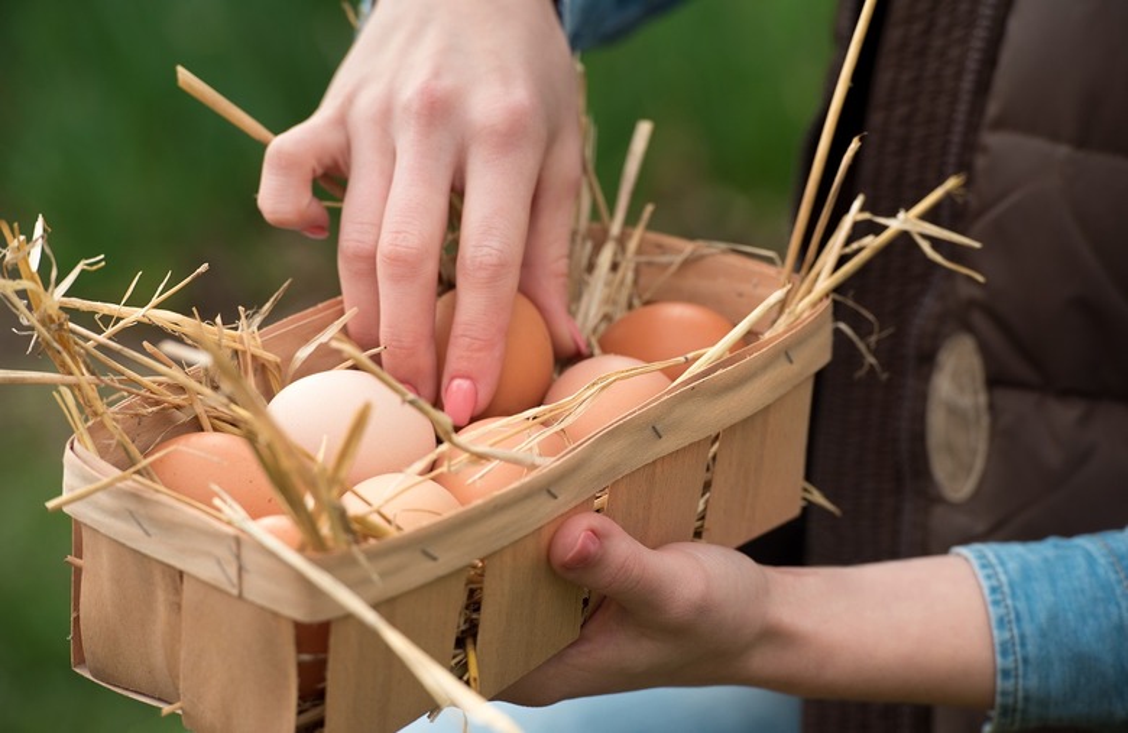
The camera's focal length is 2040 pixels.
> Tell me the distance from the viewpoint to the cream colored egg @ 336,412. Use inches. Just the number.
25.8
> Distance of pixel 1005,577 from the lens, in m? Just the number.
0.752
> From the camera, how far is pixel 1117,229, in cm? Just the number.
84.1
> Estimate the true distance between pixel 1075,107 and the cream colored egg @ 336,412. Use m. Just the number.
0.365
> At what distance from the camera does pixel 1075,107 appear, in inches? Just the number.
33.4
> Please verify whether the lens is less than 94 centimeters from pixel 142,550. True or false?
True.
